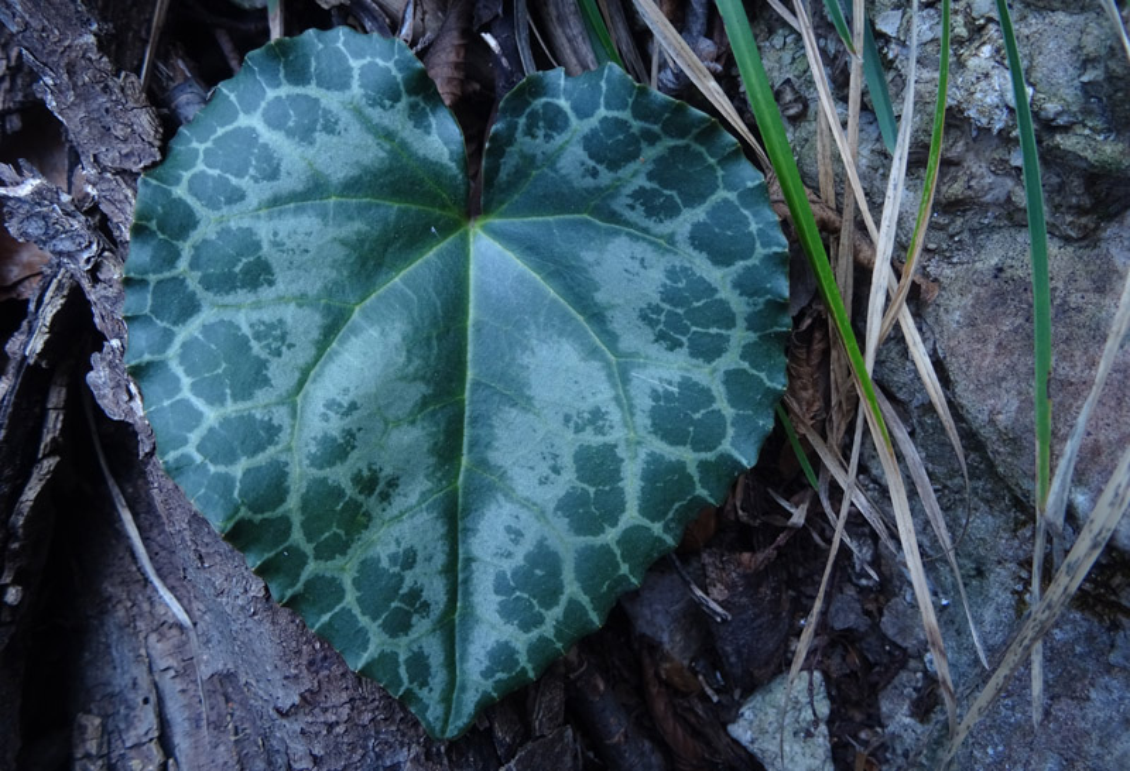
1. Depth reading at the thin stick at (144, 555) in m? Return JSON.
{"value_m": 0.145}
2. I'd like the distance from the camera to the green grass blade at (879, 88). (Unit: m) Return JSON.
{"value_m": 0.126}
3. Tell me the distance between the spot at (297, 314) and the dry grass blade at (822, 590). (Unit: m) Return JSON.
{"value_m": 0.072}
4. Tell me how far into the scene the cyclamen leaf at (454, 350) sits, measured from the camera. (Unit: m) Return JSON.
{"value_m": 0.123}
5. Which is nearer to the camera, would you say: the spot at (582, 312) or the spot at (805, 579)? Return JSON.
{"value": "spot at (582, 312)"}
6. camera to the spot at (297, 314) distance pls
(Unit: m) Return JSON.
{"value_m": 0.120}
